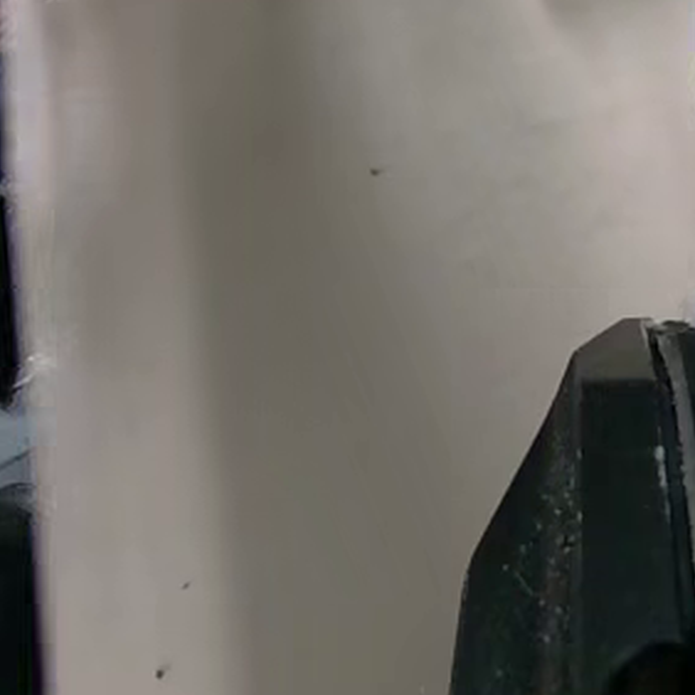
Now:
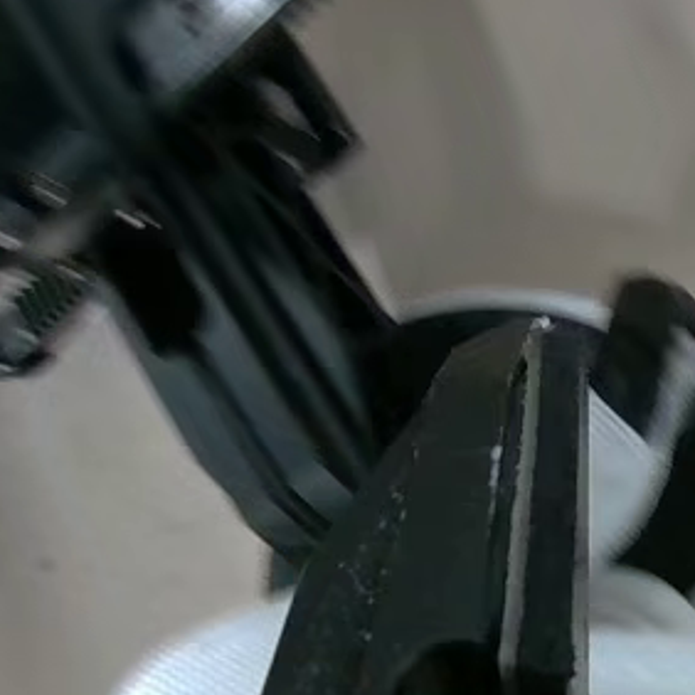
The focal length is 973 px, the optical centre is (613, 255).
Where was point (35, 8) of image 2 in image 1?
out of view
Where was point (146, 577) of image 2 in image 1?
[495, 155]
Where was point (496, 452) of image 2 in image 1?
on the gripper
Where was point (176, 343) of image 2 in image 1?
out of view
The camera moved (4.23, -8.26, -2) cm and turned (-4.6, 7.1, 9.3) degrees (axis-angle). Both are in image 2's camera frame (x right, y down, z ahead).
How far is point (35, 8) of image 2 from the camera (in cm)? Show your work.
Same point in image 1: out of view, so can't triangulate
Depth by eye ≈ 11.8 cm
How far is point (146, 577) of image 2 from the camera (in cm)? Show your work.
Same point in image 1: (495, 155)
Lens distortion: small
Corrected for the turn = (495, 155) rotated by (4.6, -7.1, -9.3) degrees = (347, 103)
Disparity in y = 103 - 577 = -474 px
Pixels from centre = 103 - 255 = -152 px
Depth = (focal length · move down - pixels from centre · move ahead) / disparity = (973 · (-8.26) - (-152) · (-2)) / (-474) = (-8036.98 - 304) / (-474) = -8340.98 / (-474) = 17.6 cm
